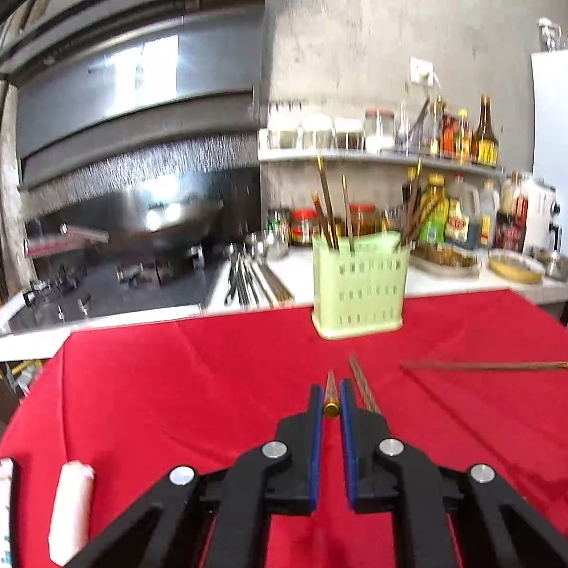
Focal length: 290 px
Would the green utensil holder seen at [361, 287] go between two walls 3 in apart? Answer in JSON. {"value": false}
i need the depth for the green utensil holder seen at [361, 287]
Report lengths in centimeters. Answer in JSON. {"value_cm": 42.0}
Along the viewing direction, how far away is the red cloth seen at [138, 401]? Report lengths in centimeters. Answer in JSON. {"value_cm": 31.0}
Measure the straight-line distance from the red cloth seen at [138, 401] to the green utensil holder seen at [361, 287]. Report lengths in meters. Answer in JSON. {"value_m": 0.345}
